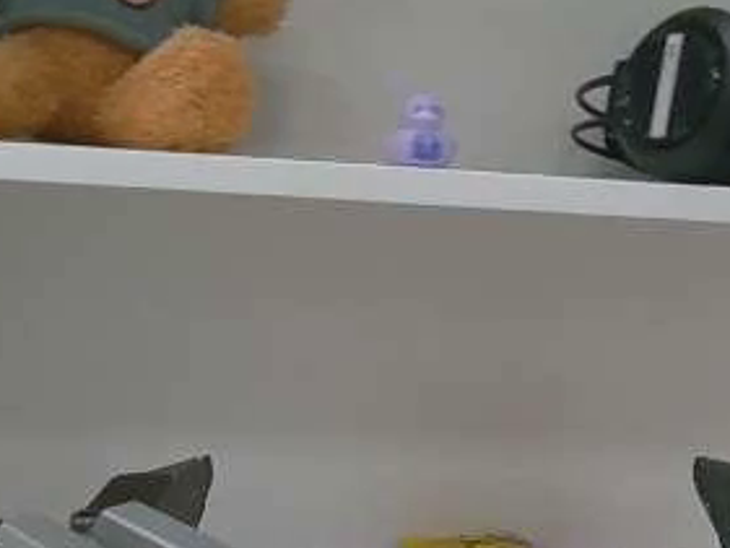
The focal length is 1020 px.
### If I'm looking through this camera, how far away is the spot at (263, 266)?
745 mm

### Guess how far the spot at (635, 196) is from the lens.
511 mm

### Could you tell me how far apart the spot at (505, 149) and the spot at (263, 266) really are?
197 mm

